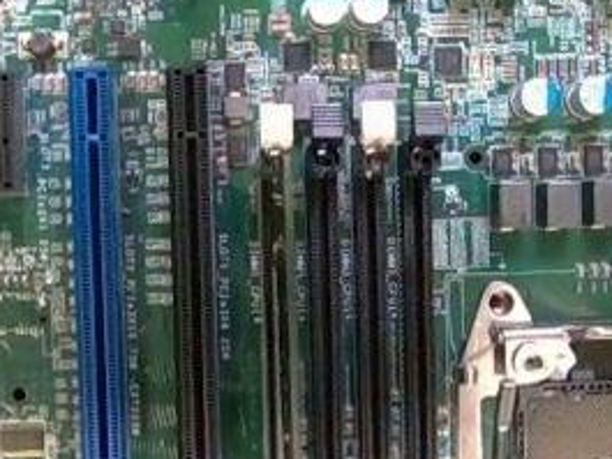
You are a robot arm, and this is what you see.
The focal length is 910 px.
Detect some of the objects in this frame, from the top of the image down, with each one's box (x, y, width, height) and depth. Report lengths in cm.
white plastic connector: [360, 99, 37, 53]; 18.5 cm
white plastic connector: [259, 101, 37, 51]; 18.4 cm

